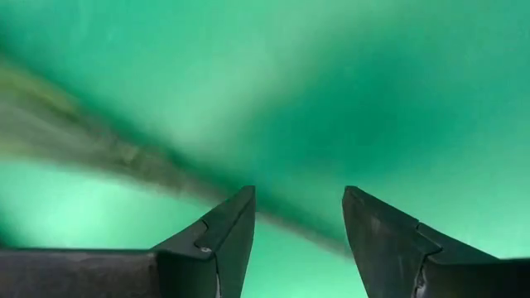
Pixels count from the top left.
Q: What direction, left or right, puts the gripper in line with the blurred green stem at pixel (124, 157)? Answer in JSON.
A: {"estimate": "left"}
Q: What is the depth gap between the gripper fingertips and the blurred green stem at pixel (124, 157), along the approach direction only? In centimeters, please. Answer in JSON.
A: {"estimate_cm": 2.9}
